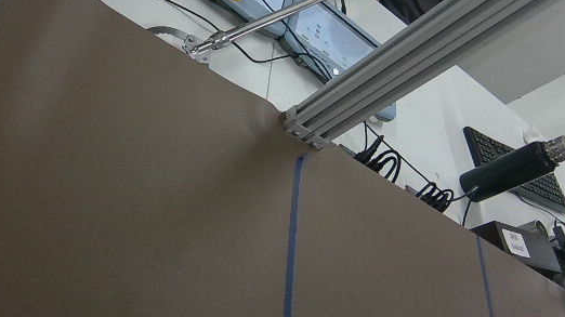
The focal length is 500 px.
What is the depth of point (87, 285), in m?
0.412
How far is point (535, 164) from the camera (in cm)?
101.4
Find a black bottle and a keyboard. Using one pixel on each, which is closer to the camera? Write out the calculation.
Black bottle: at (536, 158), depth ≈ 101.1 cm
Keyboard: at (543, 190), depth ≈ 135.7 cm
Compare the depths: 101.1 < 135.7
Answer: black bottle
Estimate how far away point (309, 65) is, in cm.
93.4
